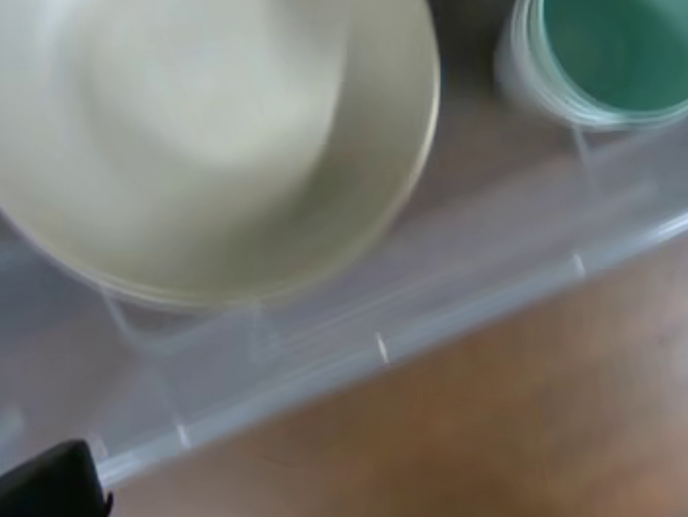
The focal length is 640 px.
How far does the hand have to reach forward to get level with the wide cream bowl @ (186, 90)?
1) 24 cm
2) 36 cm

1)

How far does the hand have to reach forward to get level with the green cup?
1) 6 cm
2) 24 cm
3) 11 cm

2)

Determine the lateral and vertical displacement of the end effector required to align it with the green cup in the end effector's frame.
1) left by 10 cm, up by 4 cm
2) left by 10 cm, down by 4 cm
3) right by 10 cm, up by 4 cm
4) right by 10 cm, down by 4 cm

3)

Should you shift left or right to be lined up with the wide cream bowl?
1) right
2) left

2)

